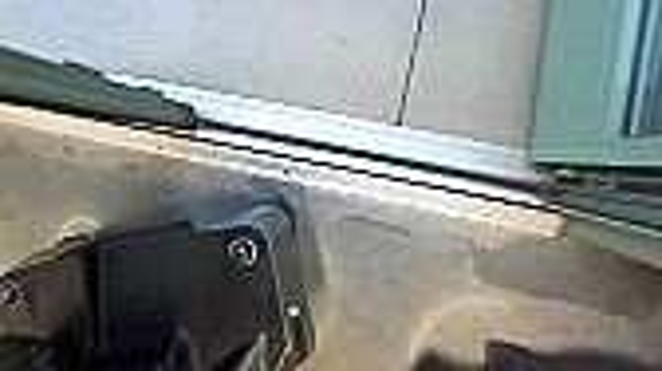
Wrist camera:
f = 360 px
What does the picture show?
It shows a black device with a small green light above a rough floor, beside a threshold between green frames, with pale paving beyond.

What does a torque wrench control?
How tightly a bolt is turned

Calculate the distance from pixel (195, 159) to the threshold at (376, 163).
~48.8 centimetres

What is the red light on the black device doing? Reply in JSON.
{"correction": "The small light on the black device is green, not red.", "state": "lit"}

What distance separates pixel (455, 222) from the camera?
~94.0 centimetres

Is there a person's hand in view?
No, there is no hand in view.

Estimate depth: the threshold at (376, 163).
~94.5 centimetres

